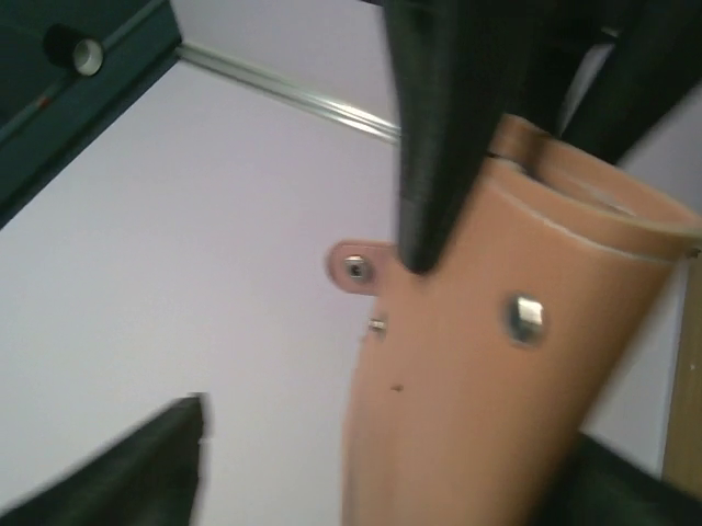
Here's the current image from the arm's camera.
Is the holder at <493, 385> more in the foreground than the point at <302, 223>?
Yes.
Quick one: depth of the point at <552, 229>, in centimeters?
About 5.9 centimeters.
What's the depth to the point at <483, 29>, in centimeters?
About 6.2 centimeters.
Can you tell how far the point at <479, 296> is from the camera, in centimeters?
About 7.2 centimeters.
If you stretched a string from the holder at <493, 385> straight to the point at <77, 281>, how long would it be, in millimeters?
About 618 millimeters.
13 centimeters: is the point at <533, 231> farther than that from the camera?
No.
